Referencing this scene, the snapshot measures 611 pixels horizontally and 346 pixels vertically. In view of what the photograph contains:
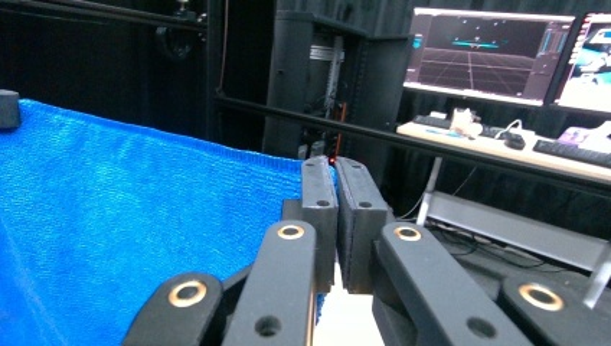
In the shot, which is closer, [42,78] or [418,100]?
[42,78]

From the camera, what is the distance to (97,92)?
3.961 feet

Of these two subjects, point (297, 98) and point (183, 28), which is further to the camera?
point (297, 98)

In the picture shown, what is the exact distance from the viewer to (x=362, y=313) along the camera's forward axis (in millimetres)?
466

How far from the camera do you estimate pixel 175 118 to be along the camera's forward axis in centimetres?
151.2

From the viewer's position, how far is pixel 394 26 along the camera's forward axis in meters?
1.921

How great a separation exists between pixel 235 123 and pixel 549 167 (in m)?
1.259

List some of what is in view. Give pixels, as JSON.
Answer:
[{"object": "cloth", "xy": [108, 232]}]

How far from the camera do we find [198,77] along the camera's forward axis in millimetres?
1520

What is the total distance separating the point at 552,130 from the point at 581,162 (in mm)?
690

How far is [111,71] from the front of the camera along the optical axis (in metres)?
1.224

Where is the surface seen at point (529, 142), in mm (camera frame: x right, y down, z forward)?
(876, -120, 1213)

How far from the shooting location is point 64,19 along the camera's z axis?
3.462ft

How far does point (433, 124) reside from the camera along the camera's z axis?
51.64 inches

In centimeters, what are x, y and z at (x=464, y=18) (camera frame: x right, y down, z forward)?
(69.0, -66.8, 134.3)

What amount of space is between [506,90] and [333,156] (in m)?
1.087

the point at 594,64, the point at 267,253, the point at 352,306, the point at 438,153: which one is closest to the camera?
the point at 267,253

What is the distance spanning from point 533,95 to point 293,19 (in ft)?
3.633
